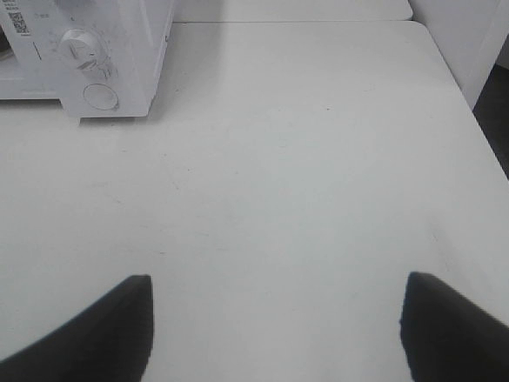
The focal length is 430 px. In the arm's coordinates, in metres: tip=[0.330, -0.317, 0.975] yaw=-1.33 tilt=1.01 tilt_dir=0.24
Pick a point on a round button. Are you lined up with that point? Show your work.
Round button: at (101, 97)
Going straight down, the gripper lands: below the image
Offset right in the image ≈ -0.186 m
Offset up in the image ≈ 0.331 m
Image right, in the arm's axes = (cos(yaw), sin(yaw)) = (cos(-1.33), sin(-1.33)) = (0.238, -0.971)
Image up, in the arm's axes = (-sin(yaw), cos(yaw)) = (0.971, 0.238)
Move = offset right × image right + offset up × image up = -0.186 × (0.238, -0.971) + 0.331 × (0.971, 0.238) = (0.277, 0.259) m
Goal = tip + move = (0.330, -0.317) + (0.277, 0.259) = (0.607, -0.058) m
Length of the move = √(0.277² + 0.259²) = 0.379 m
Lined up (within 0.02 m)? 0.379 ≥ 0.02, so no
